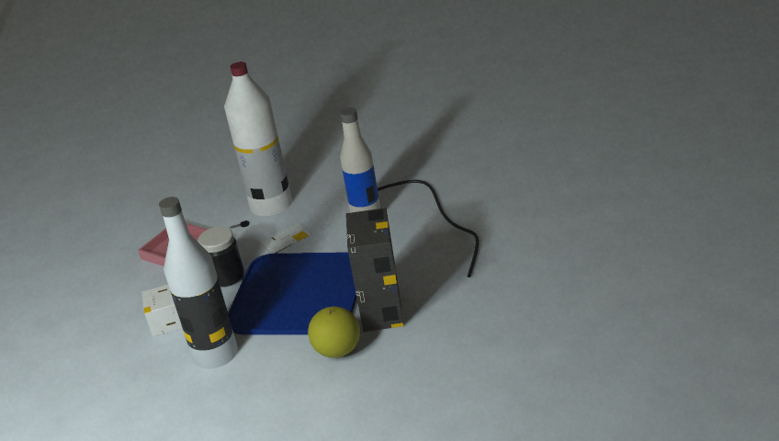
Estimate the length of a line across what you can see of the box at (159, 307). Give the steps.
Actual size ≈ 7.9 cm
Opposite edges: (153, 289), (167, 331)
Size in pixels = √((167 - 153)² + (331 - 289)²) = 44 px
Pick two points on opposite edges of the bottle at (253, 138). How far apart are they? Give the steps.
Actual size ≈ 8.6 cm
Opposite edges: (233, 144), (277, 133)
Size in pixels = √((277 - 233)² + (144 - 133)²) = 45 px
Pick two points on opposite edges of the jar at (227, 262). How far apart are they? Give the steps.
Actual size ≈ 10.8 cm
Opposite edges: (210, 228), (237, 281)
Size in pixels = √((237 - 210)² + (281 - 228)²) = 59 px
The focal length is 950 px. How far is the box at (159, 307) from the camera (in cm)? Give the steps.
Depth = focal length · actual size / size in pixels = 950 · 7.9 / 44 = 170.6 cm
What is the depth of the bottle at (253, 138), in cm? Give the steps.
Depth = focal length · actual size / size in pixels = 950 · 8.6 / 45 = 181.6 cm
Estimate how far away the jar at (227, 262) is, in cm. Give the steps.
Depth = focal length · actual size / size in pixels = 950 · 10.8 / 59 = 173.9 cm
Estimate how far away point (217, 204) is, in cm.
197.4
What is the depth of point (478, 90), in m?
2.25
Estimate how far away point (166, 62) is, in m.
2.62
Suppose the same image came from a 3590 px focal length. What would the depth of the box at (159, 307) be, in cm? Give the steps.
Depth = focal length · actual size / size in pixels = 3590 · 7.9 / 44 = 644.6 cm
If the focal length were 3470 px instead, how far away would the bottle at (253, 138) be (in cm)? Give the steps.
Depth = focal length · actual size / size in pixels = 3470 · 8.6 / 45 = 663.2 cm
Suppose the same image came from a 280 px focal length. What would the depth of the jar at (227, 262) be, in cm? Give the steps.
Depth = focal length · actual size / size in pixels = 280 · 10.8 / 59 = 51.3 cm
